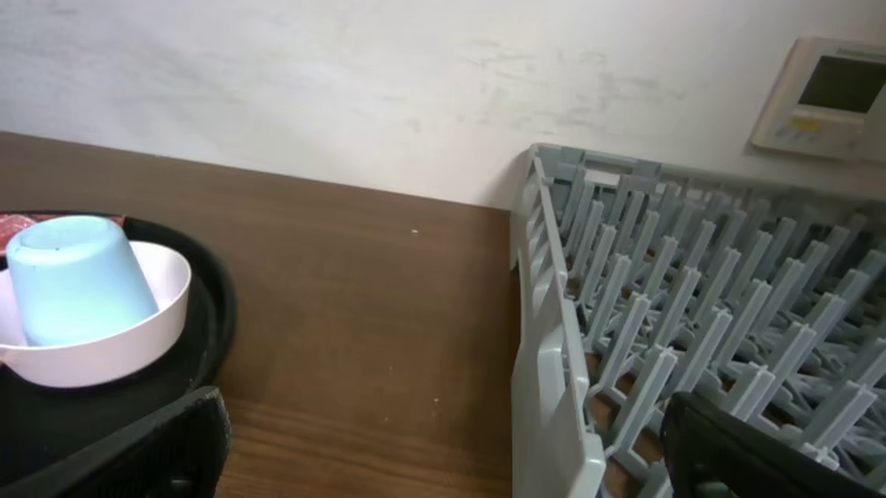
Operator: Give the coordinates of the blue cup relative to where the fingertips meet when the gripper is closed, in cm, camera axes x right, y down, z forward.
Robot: [-20.6, -0.5, 16.4]
